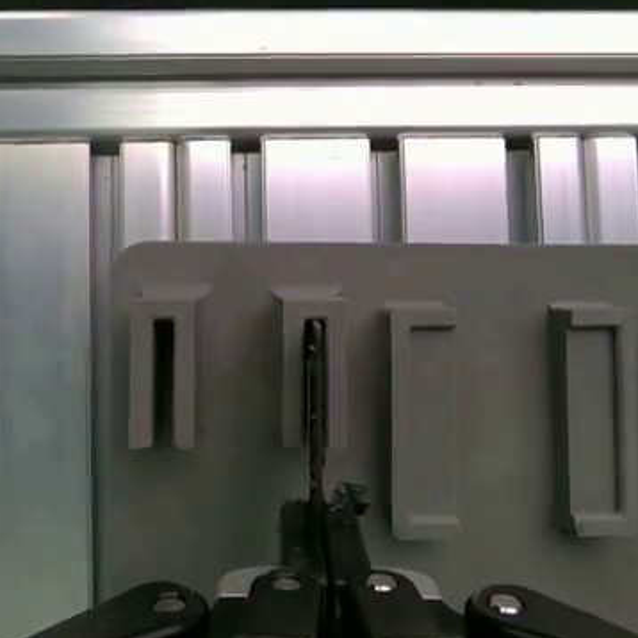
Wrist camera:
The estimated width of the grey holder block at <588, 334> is 0.8 inches.
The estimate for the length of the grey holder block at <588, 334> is 2.3 inches.
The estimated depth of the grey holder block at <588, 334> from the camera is 7.3 inches.
